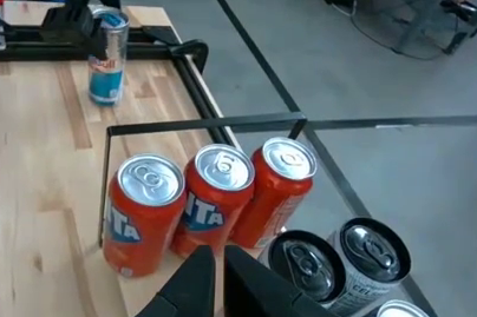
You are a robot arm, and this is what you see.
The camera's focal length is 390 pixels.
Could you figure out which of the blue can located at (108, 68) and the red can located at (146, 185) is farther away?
blue can
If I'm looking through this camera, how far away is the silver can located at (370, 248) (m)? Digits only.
0.274
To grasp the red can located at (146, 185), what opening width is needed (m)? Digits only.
0.059
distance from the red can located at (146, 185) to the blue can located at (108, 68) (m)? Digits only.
0.301
